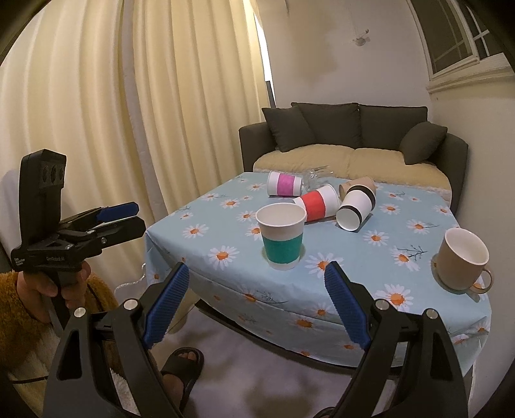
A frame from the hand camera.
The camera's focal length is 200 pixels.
**Could you tell me the width of the green-banded paper cup at <285, 247>? Roughly is fine.**
2 inches

**How long does the green-banded paper cup at <285, 247> measure from end to end? Roughly is fine.**
4 inches

**What depth does the camera see the green-banded paper cup at <285, 247> at? Roughly is fine.**
11 inches

